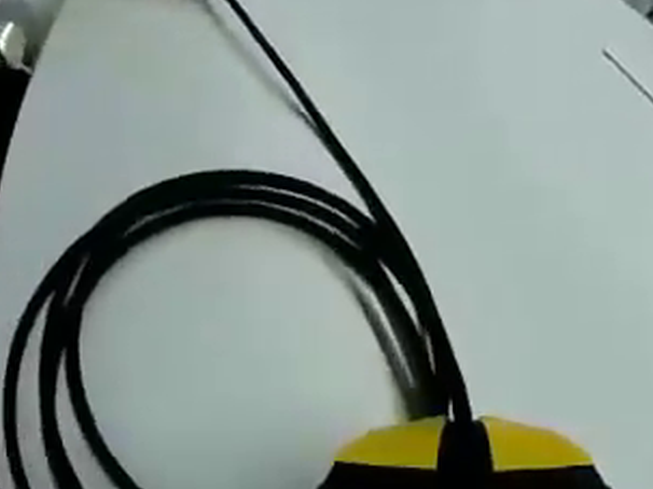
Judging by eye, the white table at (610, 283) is 7.7 inches from the camera.
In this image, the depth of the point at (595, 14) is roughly 24.3 inches.
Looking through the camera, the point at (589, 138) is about 11.3 inches away.
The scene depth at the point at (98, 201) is 6.2 inches.
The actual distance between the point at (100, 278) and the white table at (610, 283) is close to 8.9 inches.
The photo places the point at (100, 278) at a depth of 5.5 inches.
